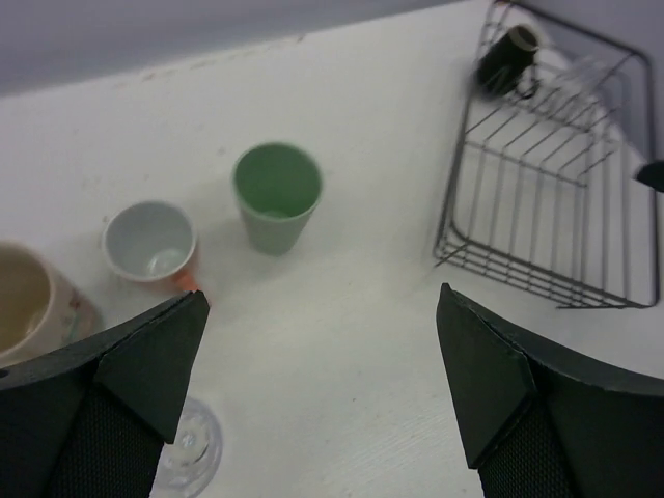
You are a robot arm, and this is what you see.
**Could you estimate how far the rack @ (550, 198) is from the camera? (in centimetres) Tell me briefly.**
Roughly 60 centimetres from the viewpoint.

**checking depth order, point (599, 109) or the beige mug @ (26, 300) nearer the camera? Tell me briefly.**
The beige mug @ (26, 300) is closer.

**I'd like the distance from the camera to point (360, 215). (in centimetres) Tell me briefly.**
It's about 53 centimetres away.

**Could you estimate how far point (87, 319) is from the camera? (in centimetres) Tell me briefly.**
It's 37 centimetres away.

